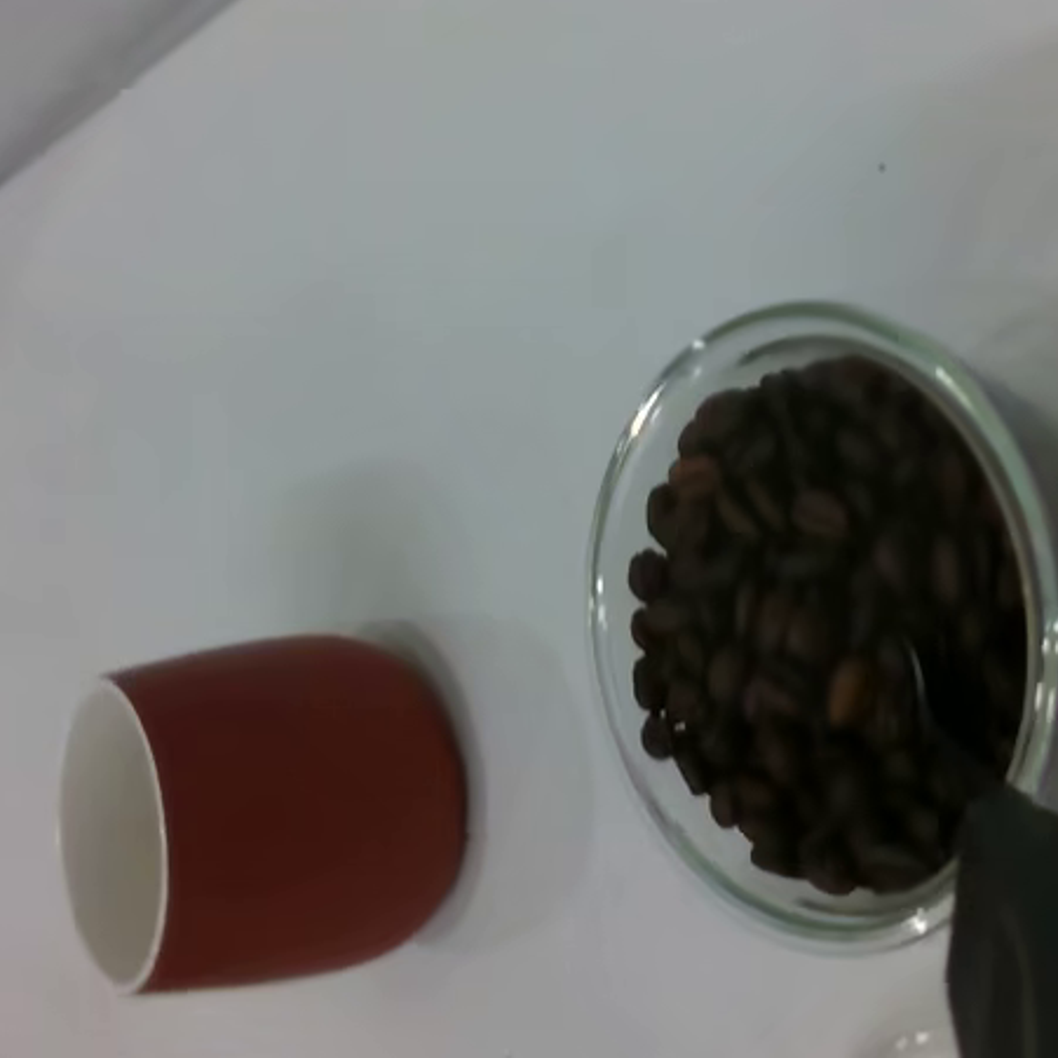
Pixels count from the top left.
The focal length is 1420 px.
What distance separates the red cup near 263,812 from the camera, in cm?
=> The camera is 35.1 centimetres from the red cup near 263,812.
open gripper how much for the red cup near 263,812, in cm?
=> Probably around 11.1 centimetres.
